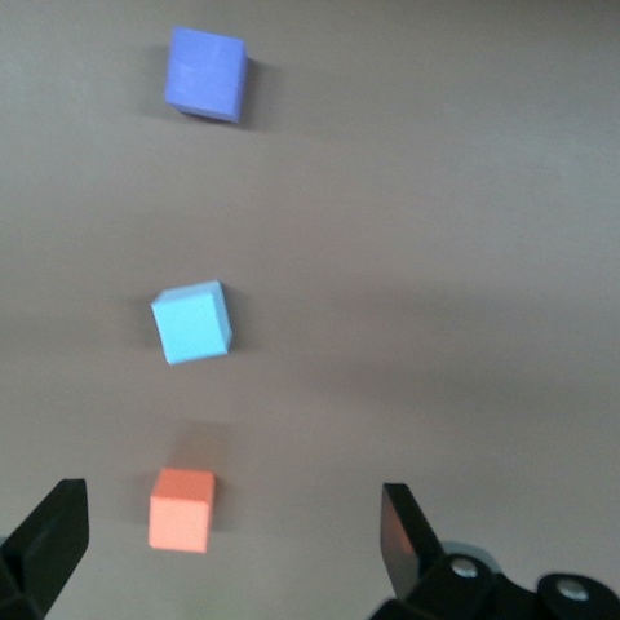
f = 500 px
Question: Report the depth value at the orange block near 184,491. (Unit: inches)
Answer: 21.7 in.

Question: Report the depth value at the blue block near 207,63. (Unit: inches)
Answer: 16.5 in.

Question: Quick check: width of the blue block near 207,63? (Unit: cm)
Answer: 6.4 cm.

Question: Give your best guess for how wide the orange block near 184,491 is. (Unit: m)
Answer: 0.065 m.

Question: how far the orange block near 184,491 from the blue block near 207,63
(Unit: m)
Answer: 0.430 m.

